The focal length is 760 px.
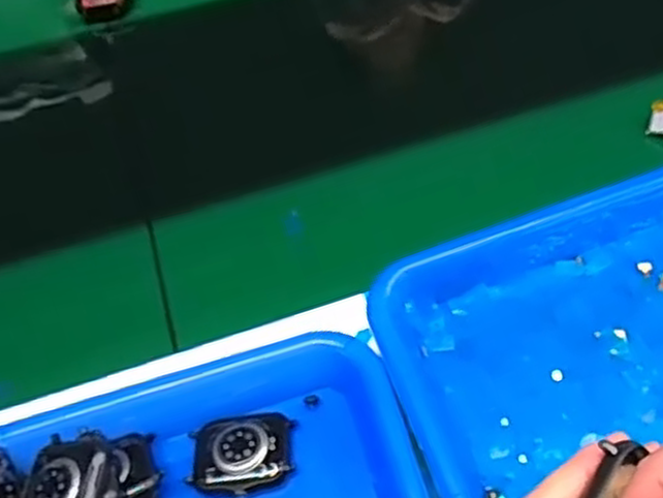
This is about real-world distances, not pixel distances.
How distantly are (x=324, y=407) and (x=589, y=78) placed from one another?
8.475 ft

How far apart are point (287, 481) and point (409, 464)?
61 mm

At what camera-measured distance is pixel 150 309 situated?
107.6cm

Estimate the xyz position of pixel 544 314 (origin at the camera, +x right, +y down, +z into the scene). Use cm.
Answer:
(10.8, 3.3, 37.6)

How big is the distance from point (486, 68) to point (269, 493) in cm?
237.2

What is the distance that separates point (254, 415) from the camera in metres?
0.363

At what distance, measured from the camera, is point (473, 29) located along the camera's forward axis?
2.472 m

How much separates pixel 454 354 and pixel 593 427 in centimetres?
7.6

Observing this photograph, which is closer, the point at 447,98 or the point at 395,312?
the point at 395,312

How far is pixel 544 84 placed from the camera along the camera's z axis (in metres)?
2.593

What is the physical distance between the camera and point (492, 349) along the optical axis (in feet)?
1.218

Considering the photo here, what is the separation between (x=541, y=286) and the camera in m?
0.387

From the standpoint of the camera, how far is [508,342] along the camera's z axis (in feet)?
1.220

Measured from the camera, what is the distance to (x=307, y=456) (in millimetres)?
355

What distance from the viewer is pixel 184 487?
1.154 ft

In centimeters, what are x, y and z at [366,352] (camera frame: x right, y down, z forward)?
(1.7, 4.9, 35.8)

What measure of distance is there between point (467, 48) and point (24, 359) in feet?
6.277

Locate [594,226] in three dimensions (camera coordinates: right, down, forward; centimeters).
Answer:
(14.5, -1.3, 40.6)

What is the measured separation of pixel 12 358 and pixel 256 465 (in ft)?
2.236
